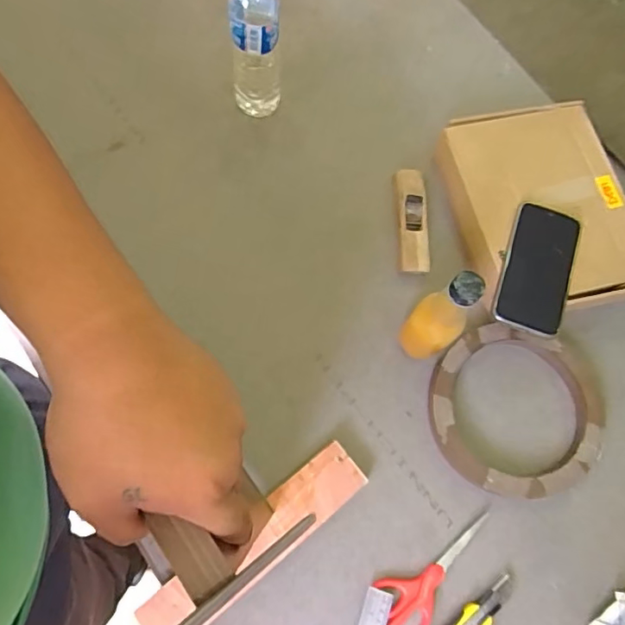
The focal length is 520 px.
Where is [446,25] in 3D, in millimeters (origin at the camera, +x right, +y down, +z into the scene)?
(206, -440, 802)

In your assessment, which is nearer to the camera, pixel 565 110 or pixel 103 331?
pixel 103 331

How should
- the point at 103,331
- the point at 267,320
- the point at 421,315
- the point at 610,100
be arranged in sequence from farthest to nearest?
the point at 610,100, the point at 267,320, the point at 421,315, the point at 103,331

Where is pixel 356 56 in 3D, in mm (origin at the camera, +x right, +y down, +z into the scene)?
(63, -371, 759)

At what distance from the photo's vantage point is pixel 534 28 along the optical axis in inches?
32.63

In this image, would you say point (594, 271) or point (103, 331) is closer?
point (103, 331)

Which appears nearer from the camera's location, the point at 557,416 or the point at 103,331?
the point at 103,331

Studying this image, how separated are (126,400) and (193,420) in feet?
0.106

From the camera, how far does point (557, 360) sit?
2.086ft

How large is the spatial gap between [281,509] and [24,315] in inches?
16.17

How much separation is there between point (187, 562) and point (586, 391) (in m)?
0.546

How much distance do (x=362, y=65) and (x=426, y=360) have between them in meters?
0.440

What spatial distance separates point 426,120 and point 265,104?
225 mm

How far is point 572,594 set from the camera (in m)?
0.573

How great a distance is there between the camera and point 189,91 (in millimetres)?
723

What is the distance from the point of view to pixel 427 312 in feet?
1.837

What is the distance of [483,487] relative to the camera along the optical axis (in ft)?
1.939

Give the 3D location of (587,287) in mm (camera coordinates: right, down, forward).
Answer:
(323, -30, 615)

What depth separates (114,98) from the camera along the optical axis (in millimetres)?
723

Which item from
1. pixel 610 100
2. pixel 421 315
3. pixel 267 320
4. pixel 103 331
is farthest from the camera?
pixel 610 100

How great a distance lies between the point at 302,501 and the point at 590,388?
372mm

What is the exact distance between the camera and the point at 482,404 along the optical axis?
2.096 ft

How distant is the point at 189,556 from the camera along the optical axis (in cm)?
24.6
